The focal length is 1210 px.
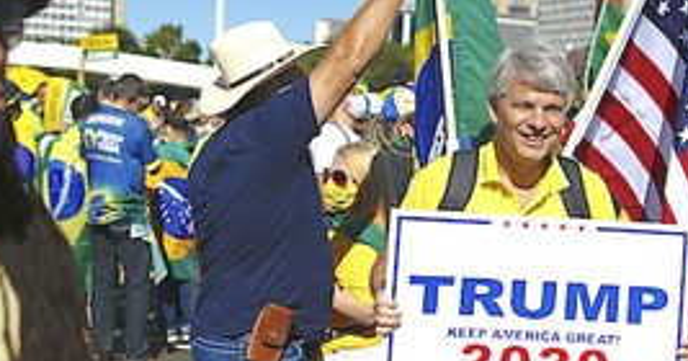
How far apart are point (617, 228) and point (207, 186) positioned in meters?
1.31

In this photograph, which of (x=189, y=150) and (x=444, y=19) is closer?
(x=444, y=19)

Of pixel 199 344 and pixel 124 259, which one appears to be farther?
pixel 124 259

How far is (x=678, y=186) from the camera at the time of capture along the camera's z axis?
426 cm

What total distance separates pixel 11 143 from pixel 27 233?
162 mm

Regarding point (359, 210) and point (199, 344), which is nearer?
point (199, 344)

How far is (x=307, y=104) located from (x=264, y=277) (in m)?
0.58

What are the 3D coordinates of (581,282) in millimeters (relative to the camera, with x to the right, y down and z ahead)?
(688, 296, 3454)

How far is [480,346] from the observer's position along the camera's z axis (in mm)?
3460

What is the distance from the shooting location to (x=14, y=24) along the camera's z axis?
172 centimetres

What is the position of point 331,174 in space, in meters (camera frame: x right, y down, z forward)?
(-0.05, -0.03, 4.96)

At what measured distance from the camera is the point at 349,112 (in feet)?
25.3

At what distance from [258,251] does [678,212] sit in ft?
4.99

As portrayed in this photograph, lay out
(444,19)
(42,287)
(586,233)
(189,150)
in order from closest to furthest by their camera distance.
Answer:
(42,287)
(586,233)
(444,19)
(189,150)

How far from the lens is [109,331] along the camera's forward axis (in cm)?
808

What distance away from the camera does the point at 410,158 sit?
7308 mm

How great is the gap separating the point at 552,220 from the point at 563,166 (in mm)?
354

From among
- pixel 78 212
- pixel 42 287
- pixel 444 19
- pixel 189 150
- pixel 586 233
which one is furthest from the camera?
pixel 189 150

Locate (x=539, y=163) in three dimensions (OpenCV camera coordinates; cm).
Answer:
(61, -5, 373)

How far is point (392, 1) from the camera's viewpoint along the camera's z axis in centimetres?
384

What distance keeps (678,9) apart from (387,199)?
1413mm

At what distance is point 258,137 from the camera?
12.4 ft

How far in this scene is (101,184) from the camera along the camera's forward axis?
9.26m
